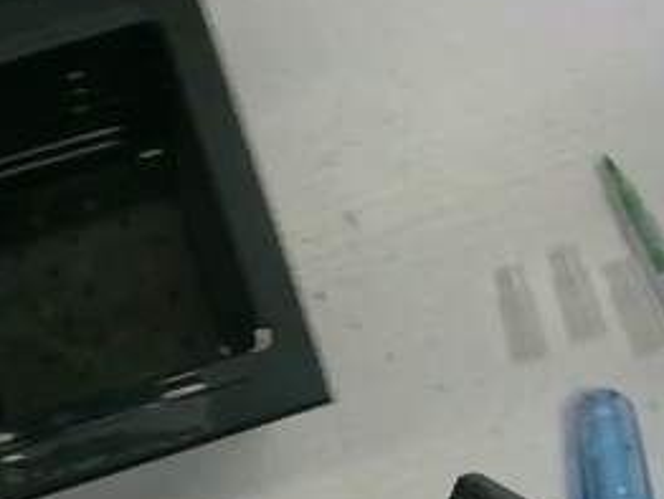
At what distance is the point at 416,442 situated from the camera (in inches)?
13.54

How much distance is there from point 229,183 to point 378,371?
0.147 metres

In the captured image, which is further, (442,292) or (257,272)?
(442,292)

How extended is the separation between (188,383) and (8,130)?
94 mm

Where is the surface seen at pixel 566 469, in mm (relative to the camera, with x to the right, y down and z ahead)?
(81, 77, 349)

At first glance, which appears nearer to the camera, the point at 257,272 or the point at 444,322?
the point at 257,272

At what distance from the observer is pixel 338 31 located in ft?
1.198

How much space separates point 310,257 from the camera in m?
0.350

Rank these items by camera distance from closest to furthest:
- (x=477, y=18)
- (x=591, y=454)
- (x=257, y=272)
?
(x=257, y=272) < (x=591, y=454) < (x=477, y=18)

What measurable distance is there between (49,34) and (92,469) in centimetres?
9.5

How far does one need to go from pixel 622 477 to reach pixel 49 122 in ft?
0.723

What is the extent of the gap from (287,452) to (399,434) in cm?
3.9

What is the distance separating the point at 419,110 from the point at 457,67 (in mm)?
21

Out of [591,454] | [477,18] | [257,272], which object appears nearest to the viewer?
[257,272]

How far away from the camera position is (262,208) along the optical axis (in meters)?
0.217

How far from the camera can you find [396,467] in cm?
34.1

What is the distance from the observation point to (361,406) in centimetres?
34.3

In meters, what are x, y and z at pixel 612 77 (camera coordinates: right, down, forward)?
(0.098, -0.060, 0.378)

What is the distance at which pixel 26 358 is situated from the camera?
307mm

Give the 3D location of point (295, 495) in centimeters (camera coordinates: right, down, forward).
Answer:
(-1.2, 8.4, 33.4)

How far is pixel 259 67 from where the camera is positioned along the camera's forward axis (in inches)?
14.12

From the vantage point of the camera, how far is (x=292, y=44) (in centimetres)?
36.2
